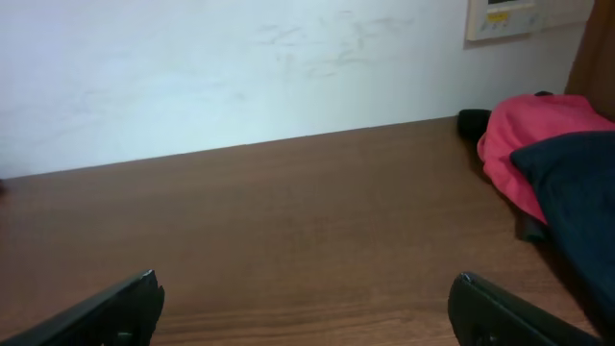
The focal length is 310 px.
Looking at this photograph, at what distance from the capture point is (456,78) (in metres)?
0.593

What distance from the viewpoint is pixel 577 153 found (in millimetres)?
353

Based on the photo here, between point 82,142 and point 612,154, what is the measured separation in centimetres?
82.0

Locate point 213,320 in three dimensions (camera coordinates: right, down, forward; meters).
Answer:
(-0.084, 0.137, 0.286)

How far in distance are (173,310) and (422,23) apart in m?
0.572

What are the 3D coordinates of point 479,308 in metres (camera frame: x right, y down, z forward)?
(0.045, 0.035, 0.080)

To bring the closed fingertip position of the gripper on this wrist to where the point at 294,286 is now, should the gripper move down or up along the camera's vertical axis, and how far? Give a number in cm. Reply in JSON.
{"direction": "down", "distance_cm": 7.9}

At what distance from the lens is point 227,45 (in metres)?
0.541

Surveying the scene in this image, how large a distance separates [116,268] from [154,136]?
317 mm

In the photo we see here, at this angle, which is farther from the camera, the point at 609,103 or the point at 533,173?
the point at 609,103

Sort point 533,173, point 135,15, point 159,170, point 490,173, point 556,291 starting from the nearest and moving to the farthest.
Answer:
point 556,291, point 533,173, point 490,173, point 135,15, point 159,170

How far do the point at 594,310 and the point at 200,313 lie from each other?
33.6 centimetres

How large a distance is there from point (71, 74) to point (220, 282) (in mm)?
487

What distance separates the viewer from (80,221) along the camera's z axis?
459 mm

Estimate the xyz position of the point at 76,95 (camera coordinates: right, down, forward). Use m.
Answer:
(-0.417, -0.139, 0.564)

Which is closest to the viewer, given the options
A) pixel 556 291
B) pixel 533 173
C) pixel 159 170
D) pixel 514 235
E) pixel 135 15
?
pixel 556 291

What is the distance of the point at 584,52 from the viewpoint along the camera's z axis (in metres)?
0.573

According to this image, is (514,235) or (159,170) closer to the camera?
(514,235)

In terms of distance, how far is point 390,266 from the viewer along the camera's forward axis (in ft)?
1.032

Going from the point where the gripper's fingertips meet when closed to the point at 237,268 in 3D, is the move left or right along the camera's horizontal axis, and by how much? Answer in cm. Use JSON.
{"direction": "left", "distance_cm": 7.3}

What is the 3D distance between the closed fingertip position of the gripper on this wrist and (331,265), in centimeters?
24.1

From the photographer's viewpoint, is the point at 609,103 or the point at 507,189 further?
the point at 609,103

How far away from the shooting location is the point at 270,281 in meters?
0.318

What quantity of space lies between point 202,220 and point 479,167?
0.402 metres

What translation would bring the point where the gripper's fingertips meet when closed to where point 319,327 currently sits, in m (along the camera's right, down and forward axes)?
(0.013, 0.099, 0.173)

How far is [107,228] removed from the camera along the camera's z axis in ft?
1.428

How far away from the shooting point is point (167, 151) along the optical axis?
0.627 m
